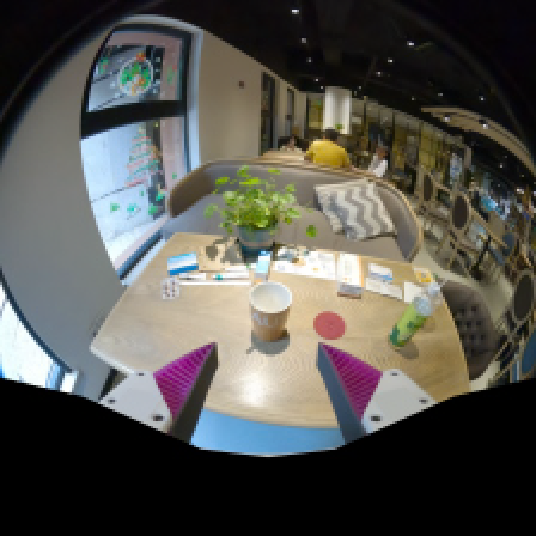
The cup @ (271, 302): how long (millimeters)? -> I'd put the cup @ (271, 302) at 135 millimeters.
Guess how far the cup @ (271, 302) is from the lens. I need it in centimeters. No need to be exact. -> I'd estimate 49 centimeters.
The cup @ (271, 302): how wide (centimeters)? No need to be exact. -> 7 centimeters wide.
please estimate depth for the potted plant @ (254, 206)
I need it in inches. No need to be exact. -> I'd say 25 inches.
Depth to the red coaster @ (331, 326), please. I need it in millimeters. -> Roughly 526 millimeters.
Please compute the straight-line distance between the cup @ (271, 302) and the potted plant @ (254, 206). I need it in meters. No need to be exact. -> That's roughly 0.31 meters.
